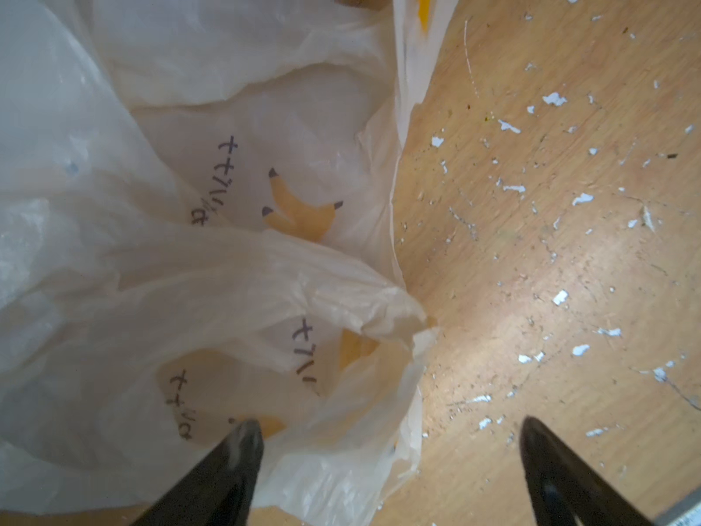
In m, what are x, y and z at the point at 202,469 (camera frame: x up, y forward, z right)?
(-0.047, 0.075, -0.035)

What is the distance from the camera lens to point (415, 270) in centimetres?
16.1

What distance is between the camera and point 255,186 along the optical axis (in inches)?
6.98

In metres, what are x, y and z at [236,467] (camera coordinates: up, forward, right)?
(-0.052, 0.084, -0.030)

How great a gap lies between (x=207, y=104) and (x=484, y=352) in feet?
0.667

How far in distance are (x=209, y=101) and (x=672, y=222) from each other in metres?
0.251

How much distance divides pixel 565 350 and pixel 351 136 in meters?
0.159

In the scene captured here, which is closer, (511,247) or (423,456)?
(511,247)

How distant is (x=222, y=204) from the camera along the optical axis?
0.599 feet

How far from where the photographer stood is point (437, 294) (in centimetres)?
16.0

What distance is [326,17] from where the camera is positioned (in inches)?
6.12

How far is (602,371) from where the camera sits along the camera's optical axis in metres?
0.143

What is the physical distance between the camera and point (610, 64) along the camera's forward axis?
130 mm

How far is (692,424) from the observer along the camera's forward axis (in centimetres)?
13.5

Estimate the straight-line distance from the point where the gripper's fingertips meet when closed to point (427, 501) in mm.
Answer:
121

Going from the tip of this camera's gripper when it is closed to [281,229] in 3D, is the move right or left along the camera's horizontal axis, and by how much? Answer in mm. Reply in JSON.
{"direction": "left", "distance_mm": 50}

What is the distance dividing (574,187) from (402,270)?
0.097 metres

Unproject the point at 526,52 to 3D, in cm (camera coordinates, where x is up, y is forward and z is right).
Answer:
(9.8, 13.8, 8.8)

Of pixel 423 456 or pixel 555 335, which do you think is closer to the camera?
pixel 555 335

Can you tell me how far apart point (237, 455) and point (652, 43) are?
0.762ft

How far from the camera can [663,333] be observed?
0.134 m

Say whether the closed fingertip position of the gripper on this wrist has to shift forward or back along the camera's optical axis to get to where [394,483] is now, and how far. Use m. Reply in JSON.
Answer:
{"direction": "forward", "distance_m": 0.078}

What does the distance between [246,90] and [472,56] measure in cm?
12.3

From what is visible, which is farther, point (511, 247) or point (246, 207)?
point (246, 207)

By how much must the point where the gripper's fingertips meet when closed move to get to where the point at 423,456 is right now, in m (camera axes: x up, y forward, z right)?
(-0.057, 0.077, 0.032)
